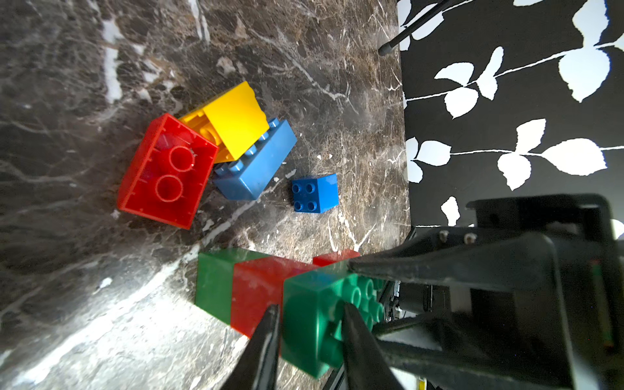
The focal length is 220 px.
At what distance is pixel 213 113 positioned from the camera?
121 mm

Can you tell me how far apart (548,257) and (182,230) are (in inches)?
7.13

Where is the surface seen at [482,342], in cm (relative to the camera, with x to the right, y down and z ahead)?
(8.9, 7.2, 11.0)

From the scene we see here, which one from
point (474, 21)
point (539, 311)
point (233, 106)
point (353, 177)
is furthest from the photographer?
point (474, 21)

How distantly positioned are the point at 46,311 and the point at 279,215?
0.15m

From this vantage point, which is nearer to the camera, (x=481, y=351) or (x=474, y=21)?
(x=481, y=351)

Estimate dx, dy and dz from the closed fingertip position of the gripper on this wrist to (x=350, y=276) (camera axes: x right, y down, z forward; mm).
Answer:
(21, -11, 11)

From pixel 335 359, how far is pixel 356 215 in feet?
0.92

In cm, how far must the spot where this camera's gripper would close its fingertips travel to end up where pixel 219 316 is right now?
6.0

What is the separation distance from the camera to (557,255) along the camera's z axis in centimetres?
8.6

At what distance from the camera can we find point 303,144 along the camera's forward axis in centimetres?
24.1

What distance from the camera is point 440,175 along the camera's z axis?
0.69m

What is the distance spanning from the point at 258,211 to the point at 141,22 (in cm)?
13.4

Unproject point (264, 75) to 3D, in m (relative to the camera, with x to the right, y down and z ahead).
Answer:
(-0.038, -0.096, 0.196)

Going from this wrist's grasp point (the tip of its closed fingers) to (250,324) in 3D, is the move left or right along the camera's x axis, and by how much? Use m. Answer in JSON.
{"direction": "left", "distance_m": 0.028}

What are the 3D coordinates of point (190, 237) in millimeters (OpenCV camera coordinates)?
(-75, 29, 141)

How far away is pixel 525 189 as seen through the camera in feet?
1.93

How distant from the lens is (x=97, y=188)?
10.5 centimetres

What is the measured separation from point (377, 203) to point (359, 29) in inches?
11.77

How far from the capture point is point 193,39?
0.474 ft

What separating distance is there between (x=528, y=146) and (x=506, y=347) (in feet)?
2.26

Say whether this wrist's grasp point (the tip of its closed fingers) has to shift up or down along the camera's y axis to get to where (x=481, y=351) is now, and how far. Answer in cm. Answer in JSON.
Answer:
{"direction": "down", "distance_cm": 2.2}

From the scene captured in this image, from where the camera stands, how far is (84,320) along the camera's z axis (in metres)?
0.10

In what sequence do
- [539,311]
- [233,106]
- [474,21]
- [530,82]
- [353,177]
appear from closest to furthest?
1. [539,311]
2. [233,106]
3. [353,177]
4. [530,82]
5. [474,21]

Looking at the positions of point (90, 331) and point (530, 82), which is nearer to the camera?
point (90, 331)

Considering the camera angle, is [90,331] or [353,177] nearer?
[90,331]

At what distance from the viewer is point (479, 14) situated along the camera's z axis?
57.2cm
